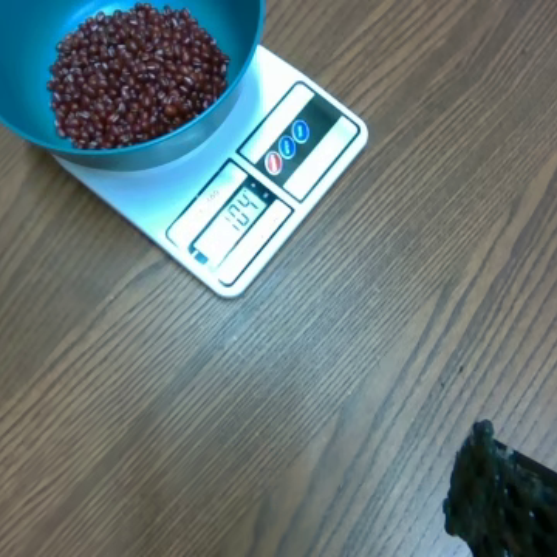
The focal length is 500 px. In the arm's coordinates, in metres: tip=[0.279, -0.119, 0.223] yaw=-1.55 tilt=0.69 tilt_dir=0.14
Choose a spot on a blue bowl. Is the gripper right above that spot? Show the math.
Blue bowl: at (14, 30)
Spot straight below the gripper: (252, 415)
Gap right in the picture ≈ -0.143 m
Gap up in the picture ≈ 0.228 m
Picture right, in the arm's axes = (cos(yaw), sin(yaw)) = (cos(-1.55), sin(-1.55)) = (0.021, -1.000)
Picture up, in the arm's axes = (-sin(yaw), cos(yaw)) = (1.000, 0.021)
Move = gap right × picture right + gap up × picture up = -0.143 × (0.021, -1.000) + 0.228 × (1.000, 0.021) = (0.225, 0.148) m
Goal = tip + move = (0.279, -0.119) + (0.225, 0.148) = (0.504, 0.029) m
Distance to move = √(0.225² + 0.148²) = 0.269 m
Lined up (within 0.02 m)? 0.269 ≥ 0.02, so no
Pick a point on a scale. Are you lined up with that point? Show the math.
Scale: at (217, 203)
Spot straight below the gripper: (252, 415)
Gap right in the picture ≈ -0.022 m
Gap up in the picture ≈ 0.133 m
Picture right, in the arm's axes = (cos(yaw), sin(yaw)) = (cos(-1.55), sin(-1.55)) = (0.021, -1.000)
Picture up, in the arm's axes = (-sin(yaw), cos(yaw)) = (1.000, 0.021)
Move = gap right × picture right + gap up × picture up = -0.022 × (0.021, -1.000) + 0.133 × (1.000, 0.021) = (0.133, 0.025) m
Goal = tip + move = (0.279, -0.119) + (0.133, 0.025) = (0.412, -0.094) m
Distance to move = √(0.133² + 0.025²) = 0.135 m
Lined up (within 0.02 m)? 0.135 ≥ 0.02, so no
